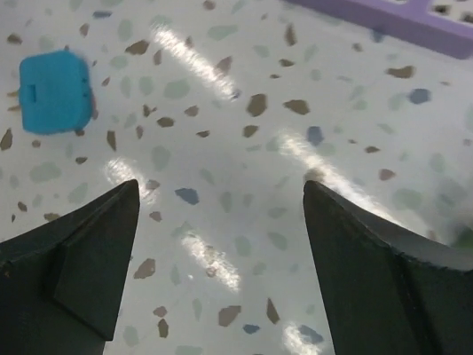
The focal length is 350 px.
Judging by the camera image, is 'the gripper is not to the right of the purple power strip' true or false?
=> true
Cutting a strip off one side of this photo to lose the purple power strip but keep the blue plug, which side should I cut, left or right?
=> right
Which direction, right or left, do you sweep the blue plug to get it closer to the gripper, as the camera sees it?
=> right
